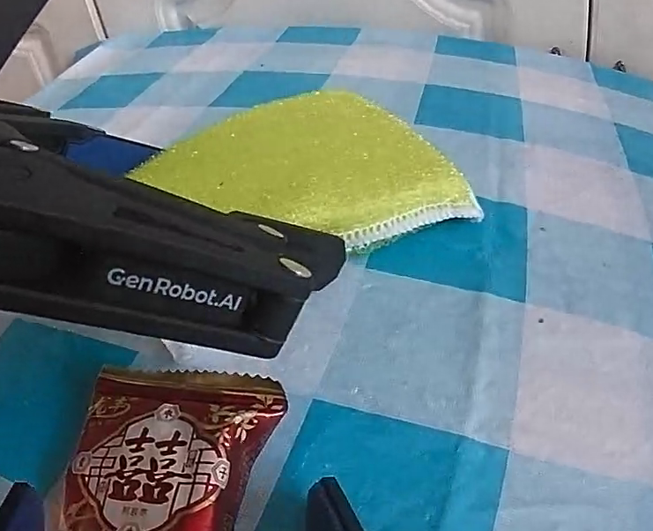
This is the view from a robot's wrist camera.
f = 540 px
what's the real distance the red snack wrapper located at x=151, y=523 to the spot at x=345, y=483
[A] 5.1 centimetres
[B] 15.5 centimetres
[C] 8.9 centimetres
[A] 5.1 centimetres
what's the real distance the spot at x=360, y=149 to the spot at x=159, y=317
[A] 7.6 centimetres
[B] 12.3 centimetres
[B] 12.3 centimetres
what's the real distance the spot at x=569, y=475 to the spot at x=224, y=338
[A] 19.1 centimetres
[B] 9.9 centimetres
[B] 9.9 centimetres
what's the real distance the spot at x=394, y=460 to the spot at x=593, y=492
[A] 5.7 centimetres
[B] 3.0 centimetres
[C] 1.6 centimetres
[A] 5.7 centimetres
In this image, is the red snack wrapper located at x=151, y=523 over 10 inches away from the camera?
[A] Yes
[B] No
[B] No
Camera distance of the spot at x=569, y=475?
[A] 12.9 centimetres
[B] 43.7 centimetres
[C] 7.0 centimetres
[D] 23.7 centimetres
[A] 12.9 centimetres
